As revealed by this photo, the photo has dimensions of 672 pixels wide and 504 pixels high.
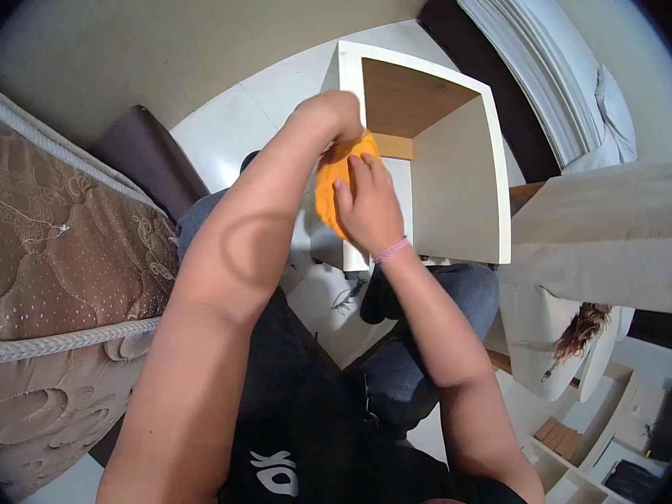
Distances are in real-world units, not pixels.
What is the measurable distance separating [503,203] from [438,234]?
0.265 metres

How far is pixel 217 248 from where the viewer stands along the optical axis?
205 millimetres

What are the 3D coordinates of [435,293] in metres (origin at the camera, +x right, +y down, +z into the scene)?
(0.136, 0.056, 0.333)

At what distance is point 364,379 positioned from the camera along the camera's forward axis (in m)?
0.433

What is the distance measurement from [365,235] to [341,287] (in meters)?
0.497

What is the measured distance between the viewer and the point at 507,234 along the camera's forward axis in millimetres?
499

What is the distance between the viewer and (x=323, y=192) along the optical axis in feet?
1.332

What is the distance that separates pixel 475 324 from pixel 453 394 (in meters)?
0.144

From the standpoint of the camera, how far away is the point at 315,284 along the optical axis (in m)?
0.821

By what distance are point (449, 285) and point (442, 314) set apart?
0.105 m

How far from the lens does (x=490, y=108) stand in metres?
0.477

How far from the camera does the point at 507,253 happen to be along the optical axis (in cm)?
49.9

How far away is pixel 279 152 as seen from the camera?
0.231 meters

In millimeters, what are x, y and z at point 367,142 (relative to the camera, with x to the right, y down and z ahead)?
(55, -186, 412)

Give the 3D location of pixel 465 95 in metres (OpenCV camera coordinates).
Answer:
(0.329, -0.395, 0.507)

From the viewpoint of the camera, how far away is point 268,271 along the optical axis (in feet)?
0.772
